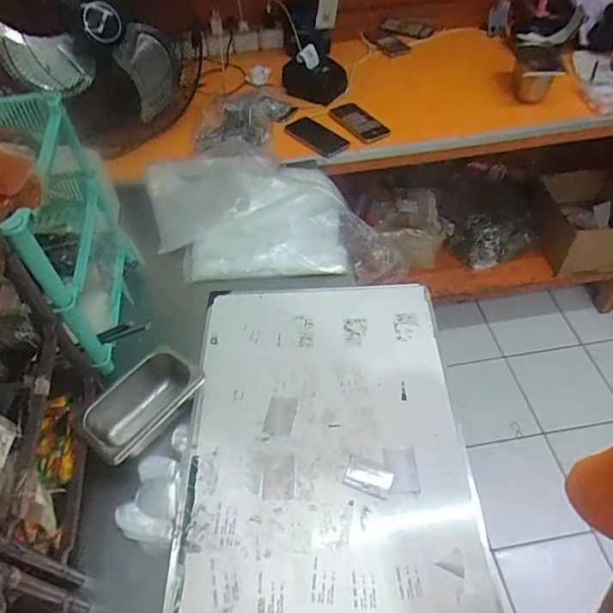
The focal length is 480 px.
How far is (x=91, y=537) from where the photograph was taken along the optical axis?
63.8cm

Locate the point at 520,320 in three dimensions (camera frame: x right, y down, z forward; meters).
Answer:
(0.790, 0.052, 1.763)

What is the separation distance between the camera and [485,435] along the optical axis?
1550mm

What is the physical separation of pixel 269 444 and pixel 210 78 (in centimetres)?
102.5

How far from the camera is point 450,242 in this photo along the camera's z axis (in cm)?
164.1

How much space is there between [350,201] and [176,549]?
1.153 meters

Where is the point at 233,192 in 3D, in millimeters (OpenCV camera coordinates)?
(-150, -236, 992)

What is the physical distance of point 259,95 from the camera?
1.254 meters

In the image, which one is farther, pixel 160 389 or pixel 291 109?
pixel 291 109

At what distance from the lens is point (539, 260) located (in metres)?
1.648

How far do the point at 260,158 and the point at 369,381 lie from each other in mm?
581

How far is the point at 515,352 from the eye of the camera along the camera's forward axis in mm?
1730

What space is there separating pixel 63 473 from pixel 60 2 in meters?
0.934

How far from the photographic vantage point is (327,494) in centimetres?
63.0

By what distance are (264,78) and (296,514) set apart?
1.213m

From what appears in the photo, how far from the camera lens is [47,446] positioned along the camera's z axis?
68.3cm

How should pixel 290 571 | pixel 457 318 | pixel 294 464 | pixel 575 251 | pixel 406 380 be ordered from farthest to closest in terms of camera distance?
pixel 457 318 → pixel 575 251 → pixel 406 380 → pixel 294 464 → pixel 290 571

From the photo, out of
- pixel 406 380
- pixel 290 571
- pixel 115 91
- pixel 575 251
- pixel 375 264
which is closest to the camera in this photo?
pixel 290 571

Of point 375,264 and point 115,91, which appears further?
point 115,91

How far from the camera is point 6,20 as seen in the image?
0.991 m

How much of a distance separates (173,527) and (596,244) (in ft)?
4.955

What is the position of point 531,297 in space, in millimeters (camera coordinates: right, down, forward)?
(803, -32, 1705)

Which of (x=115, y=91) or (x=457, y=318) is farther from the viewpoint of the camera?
(x=457, y=318)
